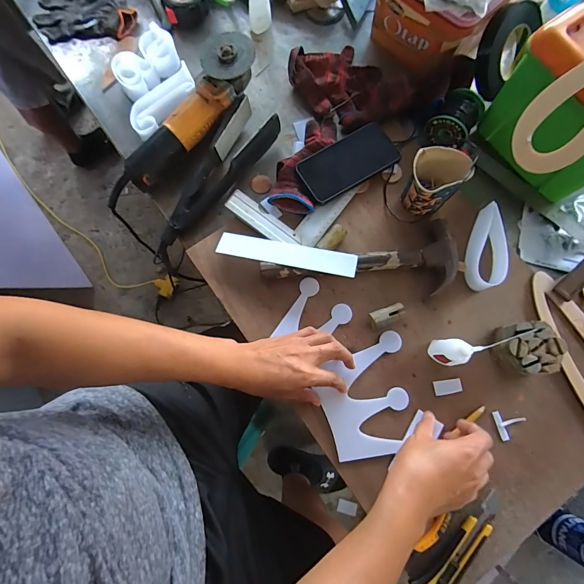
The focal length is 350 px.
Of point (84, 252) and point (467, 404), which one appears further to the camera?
point (84, 252)

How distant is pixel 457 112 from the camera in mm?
567

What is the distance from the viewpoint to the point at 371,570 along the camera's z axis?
327 millimetres

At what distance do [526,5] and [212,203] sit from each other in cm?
58.4

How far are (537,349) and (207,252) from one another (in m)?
0.482

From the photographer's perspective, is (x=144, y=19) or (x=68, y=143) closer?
(x=144, y=19)

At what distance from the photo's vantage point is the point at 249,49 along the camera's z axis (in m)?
0.533

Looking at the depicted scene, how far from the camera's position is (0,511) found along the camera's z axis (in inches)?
9.67

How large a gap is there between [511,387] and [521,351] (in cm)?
6.7

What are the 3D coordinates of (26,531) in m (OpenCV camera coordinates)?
(-0.192, 0.173, 0.254)

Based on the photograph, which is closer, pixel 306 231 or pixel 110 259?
pixel 306 231

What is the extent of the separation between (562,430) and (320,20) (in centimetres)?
81.9

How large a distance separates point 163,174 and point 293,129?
0.785ft

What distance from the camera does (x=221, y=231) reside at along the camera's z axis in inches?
21.73

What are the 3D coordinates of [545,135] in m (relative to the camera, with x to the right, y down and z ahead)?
(0.309, -0.191, 0.428)

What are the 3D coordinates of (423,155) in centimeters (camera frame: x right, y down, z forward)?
(18.6, -19.3, 49.3)

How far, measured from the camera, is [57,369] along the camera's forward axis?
1.127 ft

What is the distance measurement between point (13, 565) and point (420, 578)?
438 millimetres

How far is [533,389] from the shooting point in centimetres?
51.0

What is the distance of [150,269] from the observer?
1.296 metres

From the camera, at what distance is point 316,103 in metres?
0.621

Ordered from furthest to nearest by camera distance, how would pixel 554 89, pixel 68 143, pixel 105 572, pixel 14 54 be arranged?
pixel 68 143
pixel 14 54
pixel 554 89
pixel 105 572

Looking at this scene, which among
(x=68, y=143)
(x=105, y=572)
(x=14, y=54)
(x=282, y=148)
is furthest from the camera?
(x=68, y=143)
